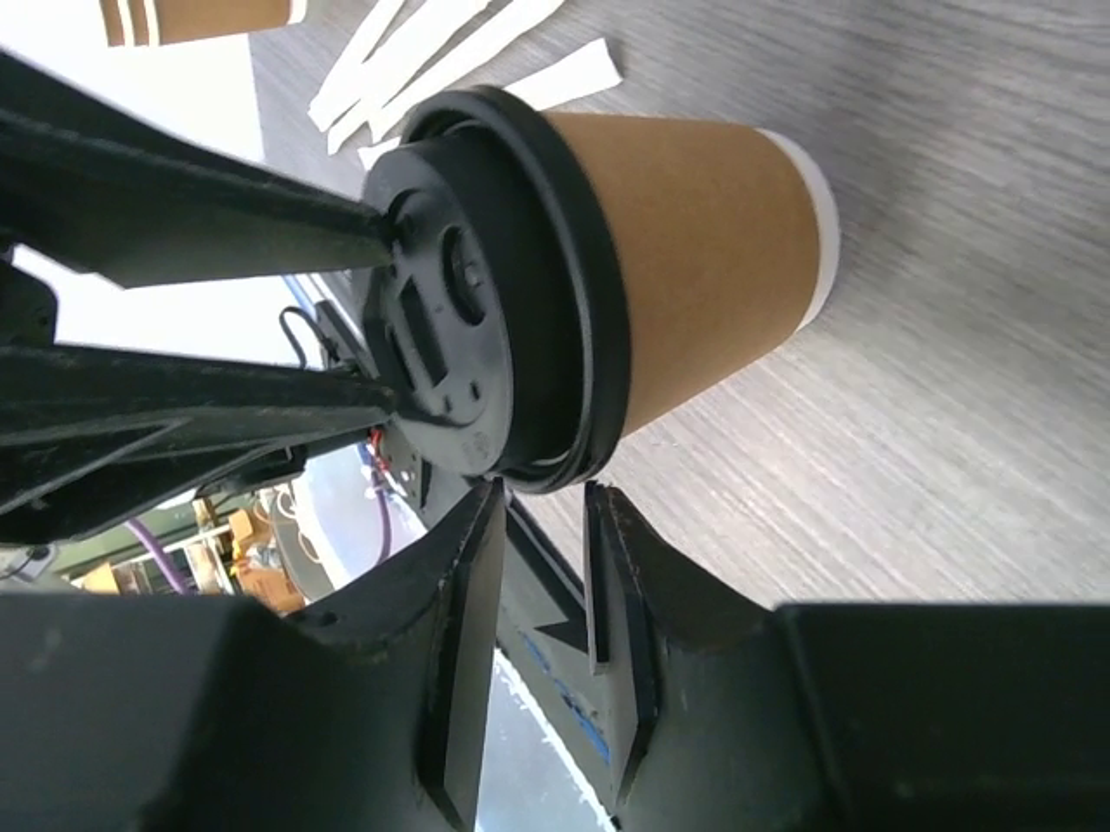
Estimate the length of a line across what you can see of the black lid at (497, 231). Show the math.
Physical span ~ 7.3 cm
Opposite edges: (497, 90), (497, 474)
Apparent span = 474 - 90 = 384 px
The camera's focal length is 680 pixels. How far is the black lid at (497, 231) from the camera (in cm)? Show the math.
Distance from the camera = focal length * physical span / apparent span = 680 * 7.3 / 384 = 12.9 cm
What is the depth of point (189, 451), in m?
0.14
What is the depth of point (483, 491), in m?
0.14
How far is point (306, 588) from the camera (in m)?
1.54
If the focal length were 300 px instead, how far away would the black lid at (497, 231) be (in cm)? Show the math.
Distance from the camera = focal length * physical span / apparent span = 300 * 7.3 / 384 = 5.7 cm
